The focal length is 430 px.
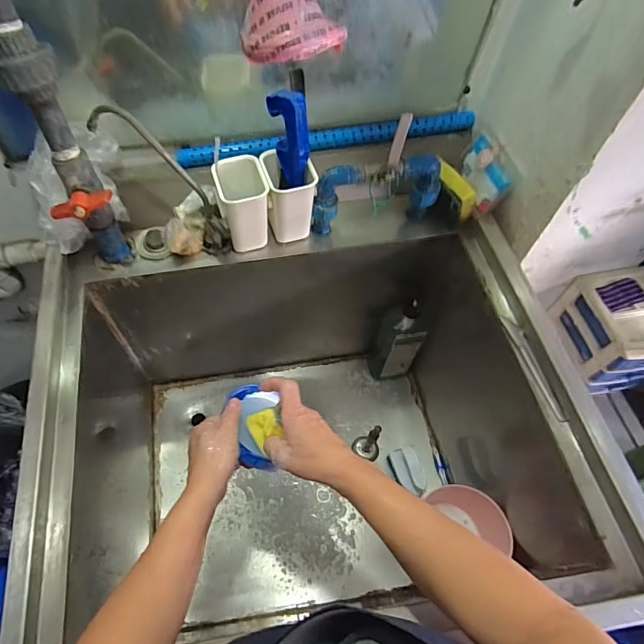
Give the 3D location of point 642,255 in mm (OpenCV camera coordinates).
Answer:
(544, -105, 828)

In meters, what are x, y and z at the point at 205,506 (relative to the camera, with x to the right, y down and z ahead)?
(-0.121, 0.191, 0.415)

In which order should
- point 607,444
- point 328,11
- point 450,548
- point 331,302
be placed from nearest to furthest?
point 450,548 < point 607,444 < point 328,11 < point 331,302

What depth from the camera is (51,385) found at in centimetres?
54.7

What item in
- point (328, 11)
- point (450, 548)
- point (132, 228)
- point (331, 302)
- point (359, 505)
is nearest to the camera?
point (450, 548)

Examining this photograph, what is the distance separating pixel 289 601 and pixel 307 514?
0.549 ft

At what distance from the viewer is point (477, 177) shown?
0.756 metres

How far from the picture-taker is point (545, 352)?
630mm

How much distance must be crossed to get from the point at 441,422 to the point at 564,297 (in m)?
0.367

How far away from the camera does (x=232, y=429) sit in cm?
47.8

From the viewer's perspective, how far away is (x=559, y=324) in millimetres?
898

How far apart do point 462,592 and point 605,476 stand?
29.4cm

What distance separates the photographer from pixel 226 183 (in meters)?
0.675

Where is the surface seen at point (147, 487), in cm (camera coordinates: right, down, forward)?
(-37.9, 36.0, 86.1)

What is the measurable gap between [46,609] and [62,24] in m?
0.740

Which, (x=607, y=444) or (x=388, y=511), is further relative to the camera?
(x=607, y=444)

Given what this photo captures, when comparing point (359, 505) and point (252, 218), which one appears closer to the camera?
point (359, 505)

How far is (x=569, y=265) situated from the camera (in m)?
0.787

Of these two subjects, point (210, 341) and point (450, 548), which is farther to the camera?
point (210, 341)

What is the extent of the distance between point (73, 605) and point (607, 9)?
900mm

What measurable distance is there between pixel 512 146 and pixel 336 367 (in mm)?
569

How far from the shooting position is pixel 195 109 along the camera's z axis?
0.685 metres

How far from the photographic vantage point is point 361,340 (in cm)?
103.6
